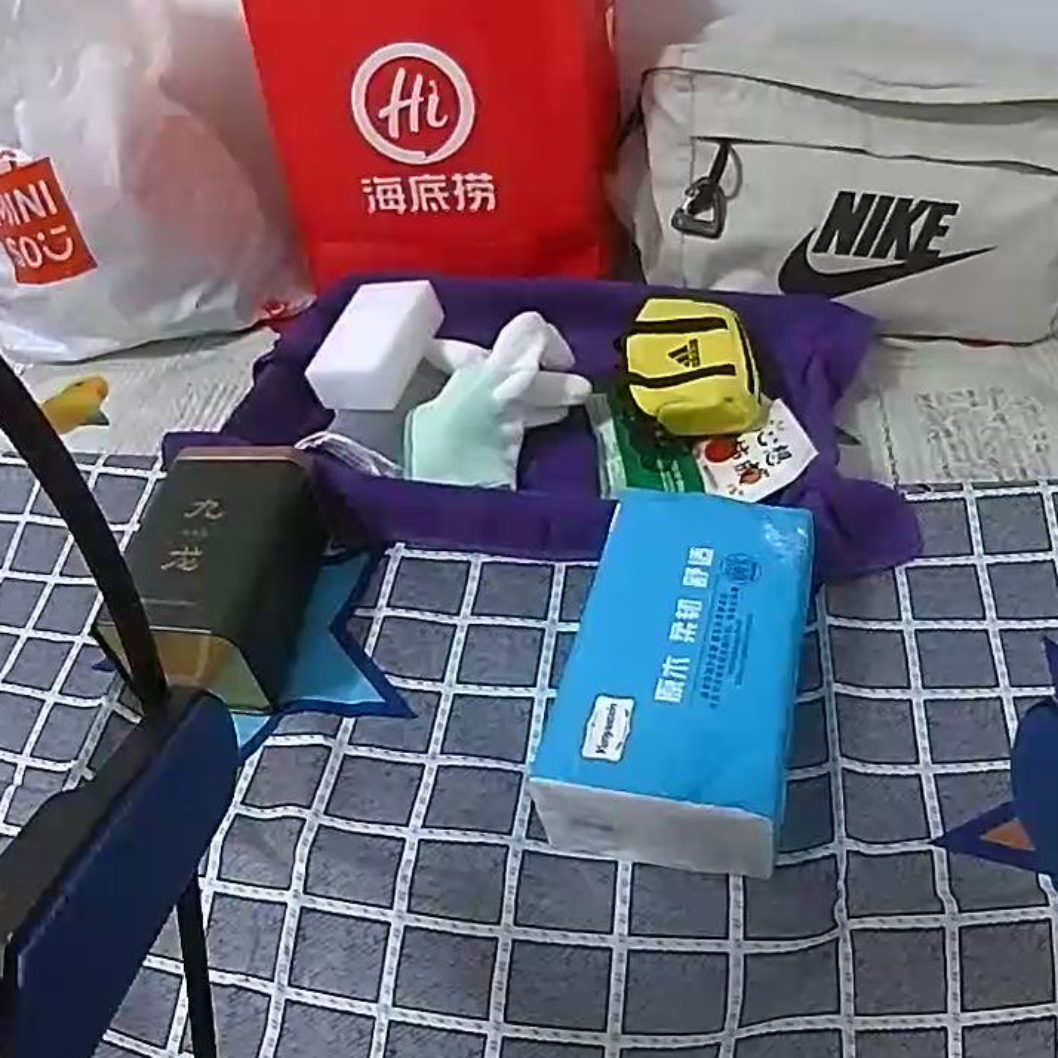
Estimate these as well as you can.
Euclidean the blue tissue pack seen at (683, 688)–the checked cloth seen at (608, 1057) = 14.2 cm
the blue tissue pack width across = 8.8 cm
